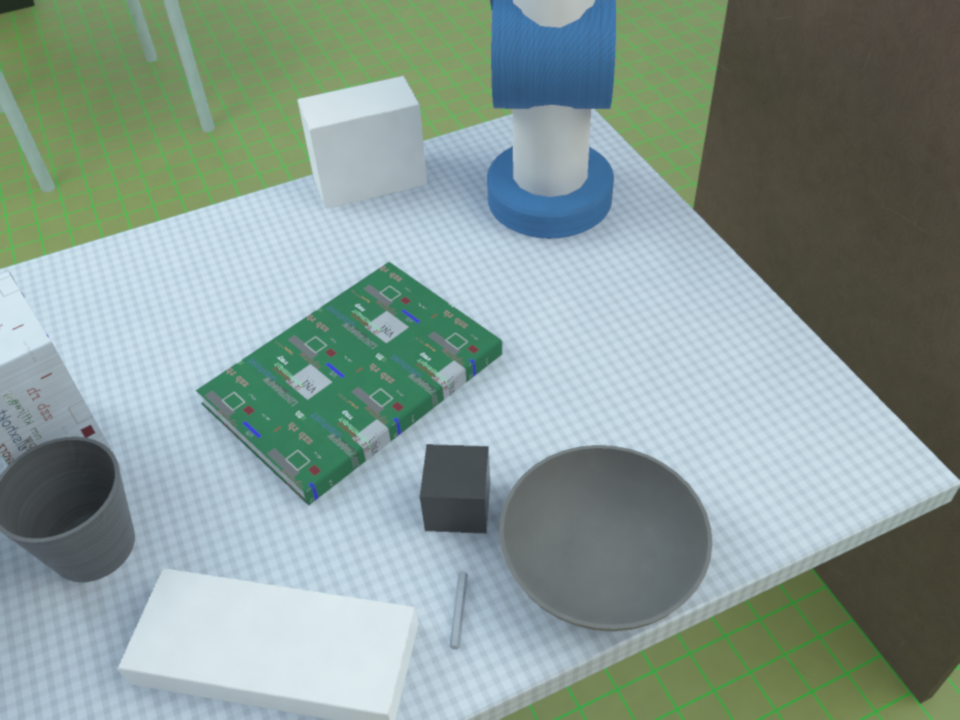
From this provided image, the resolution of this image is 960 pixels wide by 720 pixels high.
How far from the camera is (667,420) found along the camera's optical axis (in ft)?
2.598

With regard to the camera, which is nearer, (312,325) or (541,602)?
(541,602)

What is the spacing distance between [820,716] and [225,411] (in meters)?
0.928

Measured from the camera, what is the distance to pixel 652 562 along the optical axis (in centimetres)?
69.9

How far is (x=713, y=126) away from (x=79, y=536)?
943mm

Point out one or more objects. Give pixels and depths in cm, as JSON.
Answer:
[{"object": "box", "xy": [272, 647], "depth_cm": 64.2}]

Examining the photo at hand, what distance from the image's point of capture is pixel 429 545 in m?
0.721

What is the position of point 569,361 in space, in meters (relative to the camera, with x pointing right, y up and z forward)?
(0.079, -0.001, 0.839)

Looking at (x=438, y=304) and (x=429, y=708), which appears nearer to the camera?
(x=429, y=708)

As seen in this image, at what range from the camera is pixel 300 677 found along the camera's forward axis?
2.059 ft

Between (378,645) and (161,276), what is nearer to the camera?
(378,645)

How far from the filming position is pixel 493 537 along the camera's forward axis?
0.724 meters

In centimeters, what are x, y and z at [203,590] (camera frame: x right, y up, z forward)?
(-19.7, -16.4, 67.3)

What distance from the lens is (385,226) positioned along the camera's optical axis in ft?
3.185

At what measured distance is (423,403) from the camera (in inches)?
31.24

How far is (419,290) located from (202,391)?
0.215 metres

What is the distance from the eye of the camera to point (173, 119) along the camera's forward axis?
7.406 ft

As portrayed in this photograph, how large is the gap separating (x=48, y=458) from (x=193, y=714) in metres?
0.219
